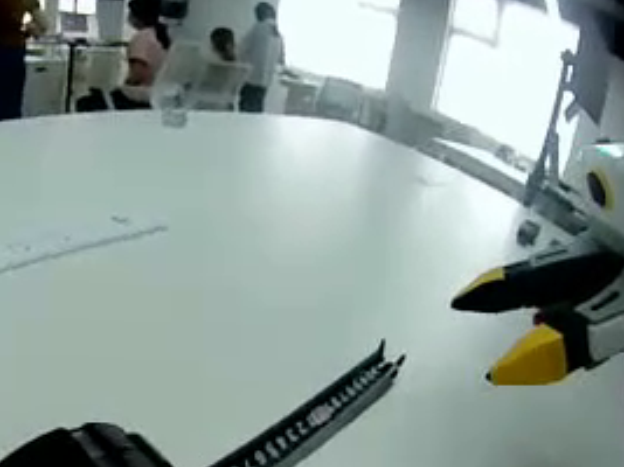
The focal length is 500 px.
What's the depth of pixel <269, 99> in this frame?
Approximately 5.12 metres.
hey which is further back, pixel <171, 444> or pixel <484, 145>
Pixel <484, 145>.
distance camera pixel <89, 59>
It's 3.44 metres away.
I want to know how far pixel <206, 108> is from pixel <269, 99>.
Close to 1.38 metres.
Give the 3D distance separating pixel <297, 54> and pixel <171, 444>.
Looks like 6.31 metres.
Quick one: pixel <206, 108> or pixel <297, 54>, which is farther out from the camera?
I think pixel <297, 54>.
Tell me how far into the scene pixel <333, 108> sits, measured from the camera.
About 5.68 metres from the camera.
